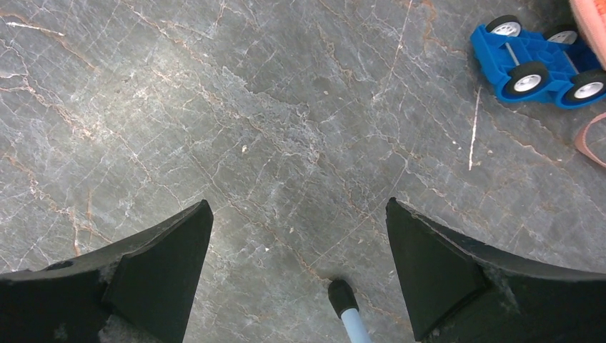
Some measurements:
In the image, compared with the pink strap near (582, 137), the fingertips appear lower.
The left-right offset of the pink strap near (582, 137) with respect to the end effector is 22.6 cm right.
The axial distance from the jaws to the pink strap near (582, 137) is 9.5 cm.
